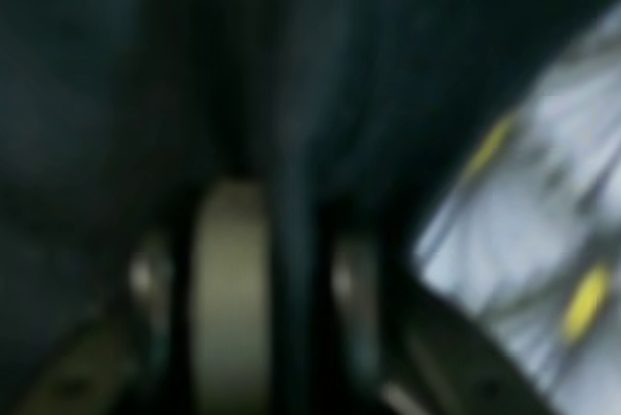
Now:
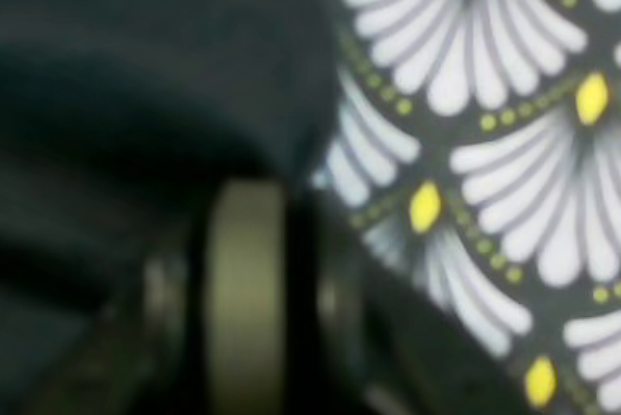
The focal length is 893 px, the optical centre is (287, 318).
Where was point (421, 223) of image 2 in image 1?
out of view
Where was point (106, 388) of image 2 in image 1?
on the gripper
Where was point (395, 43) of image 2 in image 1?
out of view
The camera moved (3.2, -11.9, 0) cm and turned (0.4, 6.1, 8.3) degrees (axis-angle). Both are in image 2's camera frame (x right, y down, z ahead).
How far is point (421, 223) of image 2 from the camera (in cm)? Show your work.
In image 1: out of view, so can't triangulate
Depth by eye ~ 13.0 cm
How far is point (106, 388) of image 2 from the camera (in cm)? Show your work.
In image 1: it moves with the camera, so can't triangulate
Depth by eye ~ 8.3 cm
